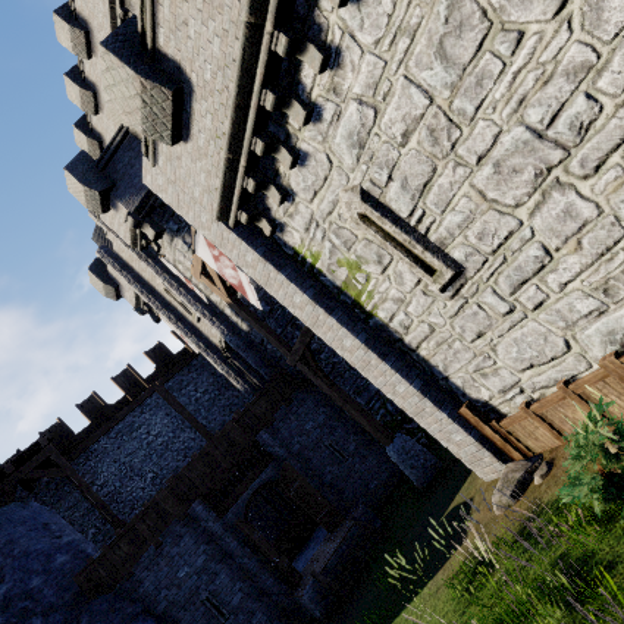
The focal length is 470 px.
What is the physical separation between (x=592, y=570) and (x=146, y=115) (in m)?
10.3

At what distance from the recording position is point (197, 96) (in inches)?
342

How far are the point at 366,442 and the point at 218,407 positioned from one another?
926 cm

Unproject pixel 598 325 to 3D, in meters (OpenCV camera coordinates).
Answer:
(4.23, 0.18, 6.97)

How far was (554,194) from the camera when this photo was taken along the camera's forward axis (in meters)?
6.22

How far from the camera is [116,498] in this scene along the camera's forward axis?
68.1 feet

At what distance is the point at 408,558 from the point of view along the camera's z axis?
1089 centimetres

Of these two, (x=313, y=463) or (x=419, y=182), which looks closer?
(x=419, y=182)

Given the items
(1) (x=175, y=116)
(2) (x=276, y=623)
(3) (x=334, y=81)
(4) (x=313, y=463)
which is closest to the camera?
(3) (x=334, y=81)

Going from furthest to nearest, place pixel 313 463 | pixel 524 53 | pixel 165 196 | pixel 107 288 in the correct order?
pixel 107 288
pixel 313 463
pixel 165 196
pixel 524 53

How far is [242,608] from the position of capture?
14026 mm

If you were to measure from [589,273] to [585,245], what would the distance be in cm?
45

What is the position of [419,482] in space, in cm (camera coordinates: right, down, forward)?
(308, 486, 1375)

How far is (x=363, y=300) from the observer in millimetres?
10011

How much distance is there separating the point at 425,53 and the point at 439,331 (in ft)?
16.2

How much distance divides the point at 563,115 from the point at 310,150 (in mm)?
4205

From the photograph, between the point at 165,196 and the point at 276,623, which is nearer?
the point at 165,196

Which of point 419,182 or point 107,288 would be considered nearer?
point 419,182

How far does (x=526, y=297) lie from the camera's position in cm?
745

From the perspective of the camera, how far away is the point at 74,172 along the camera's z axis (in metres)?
18.2

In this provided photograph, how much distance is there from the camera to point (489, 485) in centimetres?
1001

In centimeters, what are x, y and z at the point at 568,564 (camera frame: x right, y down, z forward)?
(330, 323, 620)

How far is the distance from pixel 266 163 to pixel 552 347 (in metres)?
6.24
